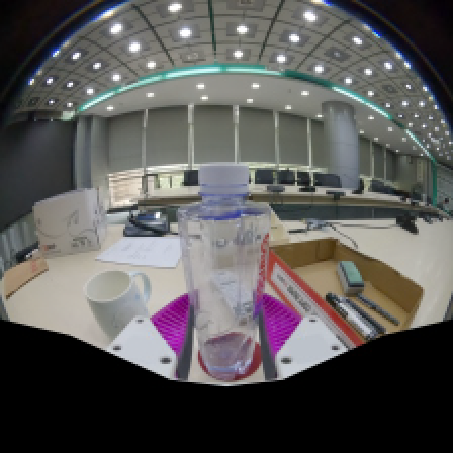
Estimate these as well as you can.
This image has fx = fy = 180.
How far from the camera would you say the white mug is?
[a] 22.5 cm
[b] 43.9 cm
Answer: [a] 22.5 cm
